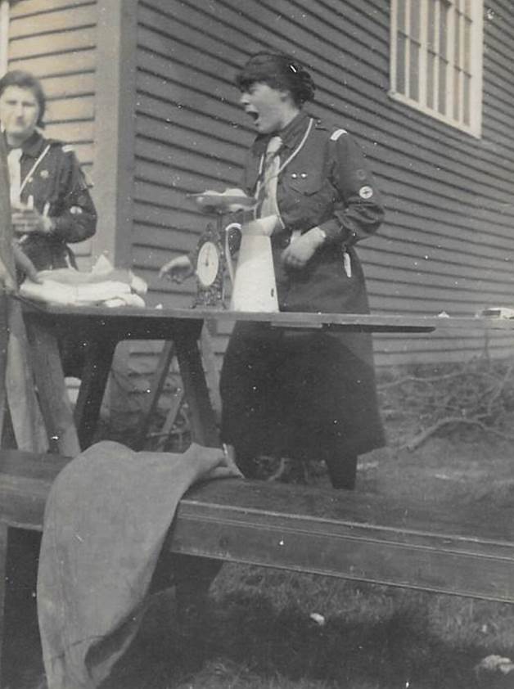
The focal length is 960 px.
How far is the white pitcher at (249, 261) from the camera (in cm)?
274.8
